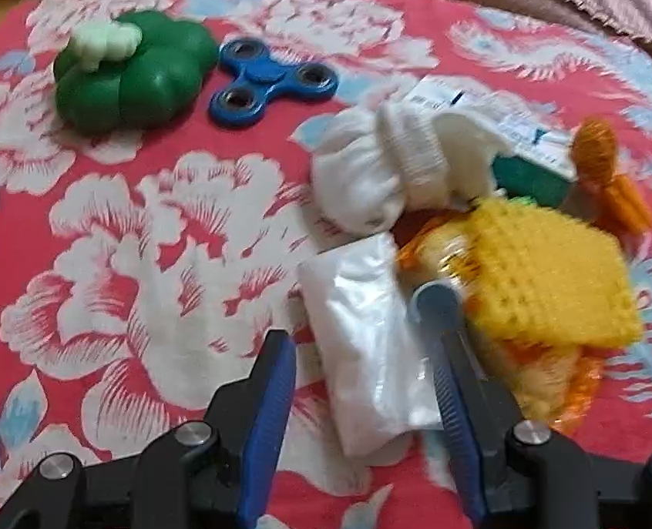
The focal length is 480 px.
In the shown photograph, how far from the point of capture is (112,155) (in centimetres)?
21.0

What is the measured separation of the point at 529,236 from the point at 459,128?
5.1 centimetres

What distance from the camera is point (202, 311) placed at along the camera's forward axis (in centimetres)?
17.5

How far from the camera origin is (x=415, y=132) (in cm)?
17.5

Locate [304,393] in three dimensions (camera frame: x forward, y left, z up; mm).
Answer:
(164, 8, -46)

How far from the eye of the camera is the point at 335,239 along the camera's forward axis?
0.198 meters

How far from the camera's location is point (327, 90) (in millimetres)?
240

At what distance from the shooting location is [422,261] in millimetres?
170

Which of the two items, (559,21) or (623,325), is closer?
(623,325)

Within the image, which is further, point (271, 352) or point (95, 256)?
point (95, 256)

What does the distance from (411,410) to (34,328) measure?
0.145m

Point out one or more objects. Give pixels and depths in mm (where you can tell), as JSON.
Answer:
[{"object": "red floral tablecloth", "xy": [129, 252], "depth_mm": 185}, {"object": "small printed box", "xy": [522, 144]}, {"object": "green lobed plastic toy", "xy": [138, 68], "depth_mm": 205}, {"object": "yellow foam fruit net", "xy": [553, 283]}, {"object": "clear crinkled plastic bag", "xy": [376, 329]}, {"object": "bunched white cloth", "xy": [376, 169], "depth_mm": 181}]

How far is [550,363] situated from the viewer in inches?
6.01

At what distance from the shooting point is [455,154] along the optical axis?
178 millimetres

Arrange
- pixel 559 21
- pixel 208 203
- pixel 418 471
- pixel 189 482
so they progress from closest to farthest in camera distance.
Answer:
1. pixel 189 482
2. pixel 418 471
3. pixel 208 203
4. pixel 559 21

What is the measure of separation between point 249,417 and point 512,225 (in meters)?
0.118

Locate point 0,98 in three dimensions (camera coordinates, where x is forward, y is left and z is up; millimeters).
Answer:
(226, 202, 94)

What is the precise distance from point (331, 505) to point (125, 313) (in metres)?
0.102
